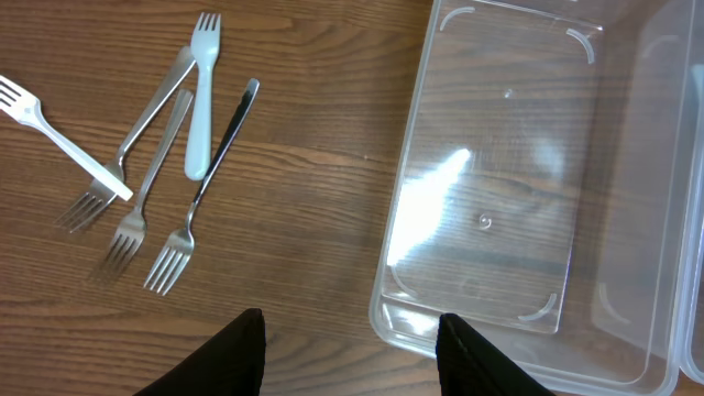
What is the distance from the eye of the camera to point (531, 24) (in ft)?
1.103

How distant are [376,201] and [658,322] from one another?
0.209 meters

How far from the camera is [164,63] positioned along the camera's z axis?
327 mm

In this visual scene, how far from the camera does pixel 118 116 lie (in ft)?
1.050

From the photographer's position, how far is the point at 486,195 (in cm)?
31.6

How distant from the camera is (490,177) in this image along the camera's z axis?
0.318 m

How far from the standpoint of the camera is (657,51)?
0.926 ft

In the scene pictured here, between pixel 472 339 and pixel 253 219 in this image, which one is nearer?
pixel 472 339

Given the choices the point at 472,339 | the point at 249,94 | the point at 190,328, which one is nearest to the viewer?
the point at 472,339

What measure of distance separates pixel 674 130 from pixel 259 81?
0.327 m

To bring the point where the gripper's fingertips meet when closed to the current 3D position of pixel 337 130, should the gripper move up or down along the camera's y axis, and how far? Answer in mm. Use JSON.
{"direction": "up", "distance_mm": 95}

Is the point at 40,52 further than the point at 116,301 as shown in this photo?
Yes

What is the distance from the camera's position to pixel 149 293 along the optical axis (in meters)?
0.303

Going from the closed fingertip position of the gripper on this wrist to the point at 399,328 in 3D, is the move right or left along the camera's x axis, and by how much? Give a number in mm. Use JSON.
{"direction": "right", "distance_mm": 40}

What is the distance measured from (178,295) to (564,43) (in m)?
0.419

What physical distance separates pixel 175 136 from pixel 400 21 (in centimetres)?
23.3

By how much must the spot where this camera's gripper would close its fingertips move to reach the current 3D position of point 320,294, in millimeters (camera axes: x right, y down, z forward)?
(-27, 47, 209)

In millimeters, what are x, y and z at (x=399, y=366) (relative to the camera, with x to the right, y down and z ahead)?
(39, 141, 298)

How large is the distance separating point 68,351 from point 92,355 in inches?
0.81

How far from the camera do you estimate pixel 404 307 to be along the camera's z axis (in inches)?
11.95

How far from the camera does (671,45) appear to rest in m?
0.268

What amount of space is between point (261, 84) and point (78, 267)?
22.5 cm

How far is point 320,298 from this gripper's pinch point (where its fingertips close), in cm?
21.7

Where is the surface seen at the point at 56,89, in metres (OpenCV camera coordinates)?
(-0.270, -0.100, 0.322)

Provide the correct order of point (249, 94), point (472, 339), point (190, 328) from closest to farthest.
point (472, 339)
point (190, 328)
point (249, 94)

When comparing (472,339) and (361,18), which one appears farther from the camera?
(361,18)

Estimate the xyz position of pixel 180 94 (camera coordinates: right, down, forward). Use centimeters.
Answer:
(-15.6, -9.5, 32.3)
